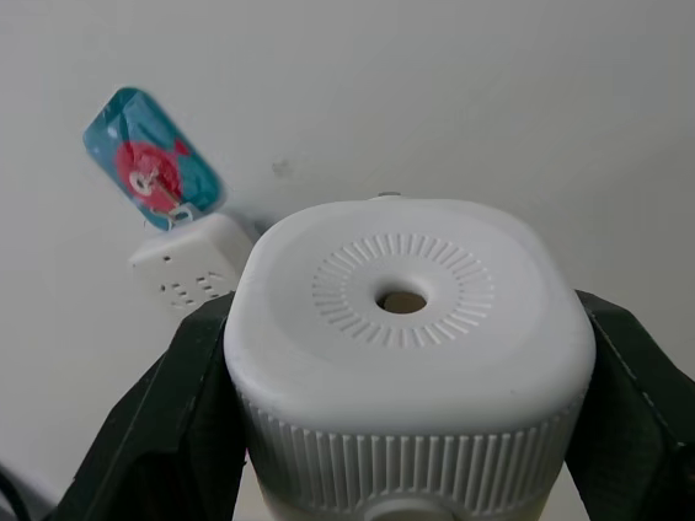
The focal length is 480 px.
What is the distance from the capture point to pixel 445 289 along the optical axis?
8.0cm

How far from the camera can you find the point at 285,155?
240 mm

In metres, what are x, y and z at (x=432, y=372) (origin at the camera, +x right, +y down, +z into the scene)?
(0.011, 0.015, 0.064)

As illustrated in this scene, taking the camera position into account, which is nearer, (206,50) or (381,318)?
(381,318)

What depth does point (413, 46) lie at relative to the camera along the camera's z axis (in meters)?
0.188

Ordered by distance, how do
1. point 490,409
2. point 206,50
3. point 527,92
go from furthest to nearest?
1. point 206,50
2. point 527,92
3. point 490,409

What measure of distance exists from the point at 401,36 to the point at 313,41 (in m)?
0.039

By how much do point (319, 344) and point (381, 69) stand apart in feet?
0.524

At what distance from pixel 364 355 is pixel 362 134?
167 mm

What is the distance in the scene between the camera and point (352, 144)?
223mm

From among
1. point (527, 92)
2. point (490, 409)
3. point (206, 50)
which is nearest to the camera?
point (490, 409)

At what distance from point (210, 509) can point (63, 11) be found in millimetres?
265

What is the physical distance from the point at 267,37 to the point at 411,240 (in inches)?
6.26

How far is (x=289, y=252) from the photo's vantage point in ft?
0.284

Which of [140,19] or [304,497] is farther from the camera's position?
[140,19]

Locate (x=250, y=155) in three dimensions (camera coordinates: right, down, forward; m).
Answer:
(-0.050, -0.054, 0.247)

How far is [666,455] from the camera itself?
0.058 metres

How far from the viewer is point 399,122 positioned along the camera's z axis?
0.209 meters

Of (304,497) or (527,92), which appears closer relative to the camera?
(304,497)

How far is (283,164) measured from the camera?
24.3 centimetres

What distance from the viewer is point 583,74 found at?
0.171 meters

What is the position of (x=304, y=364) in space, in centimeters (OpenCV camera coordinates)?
(-0.6, 1.4, 6.6)

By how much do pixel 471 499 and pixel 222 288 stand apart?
21.3cm
